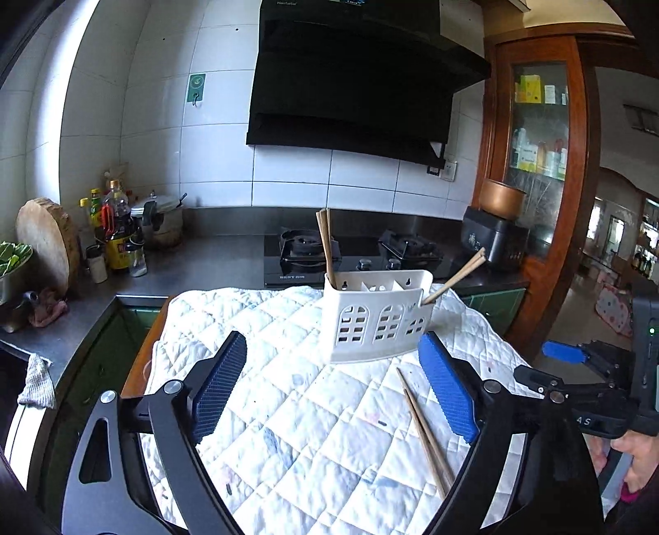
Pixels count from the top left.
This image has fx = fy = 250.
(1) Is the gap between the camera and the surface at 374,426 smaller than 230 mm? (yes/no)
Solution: no
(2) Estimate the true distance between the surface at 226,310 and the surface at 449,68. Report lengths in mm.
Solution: approx. 1151 mm
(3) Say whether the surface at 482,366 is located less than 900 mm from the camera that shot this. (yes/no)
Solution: yes
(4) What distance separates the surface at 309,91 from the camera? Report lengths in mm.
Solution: approx. 798 mm
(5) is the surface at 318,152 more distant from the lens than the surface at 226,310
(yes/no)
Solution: yes
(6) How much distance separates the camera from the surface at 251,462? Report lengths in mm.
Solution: approx. 224 mm
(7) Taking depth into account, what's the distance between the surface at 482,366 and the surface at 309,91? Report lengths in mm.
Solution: approx. 1020 mm
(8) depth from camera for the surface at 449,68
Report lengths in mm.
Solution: approx. 709 mm
